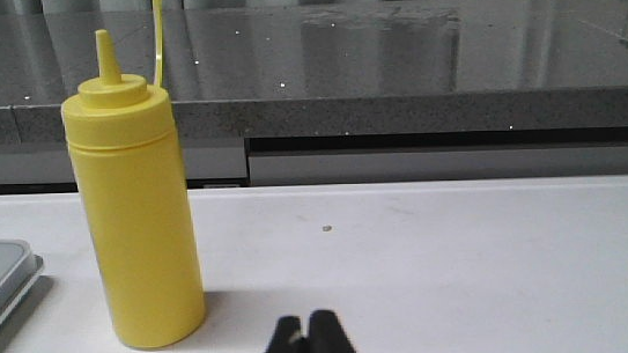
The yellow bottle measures 6 cm across.
